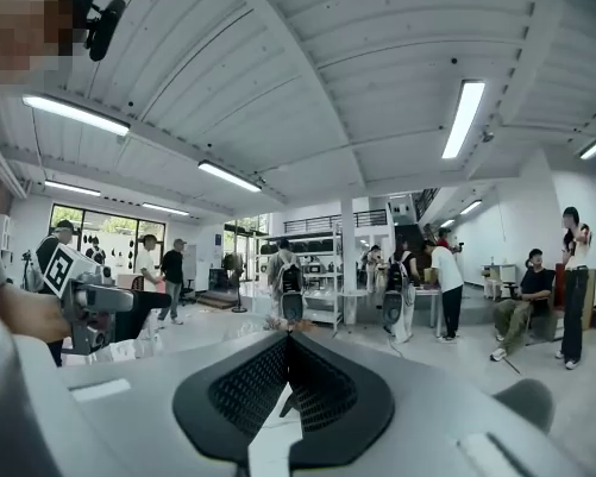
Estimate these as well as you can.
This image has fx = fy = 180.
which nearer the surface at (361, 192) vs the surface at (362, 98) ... The surface at (362, 98).
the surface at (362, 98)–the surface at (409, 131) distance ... 0.91 m.
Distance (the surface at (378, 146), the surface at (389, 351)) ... 2.93 m.
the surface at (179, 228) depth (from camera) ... 5.17 m.
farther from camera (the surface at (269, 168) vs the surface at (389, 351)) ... The surface at (269, 168).
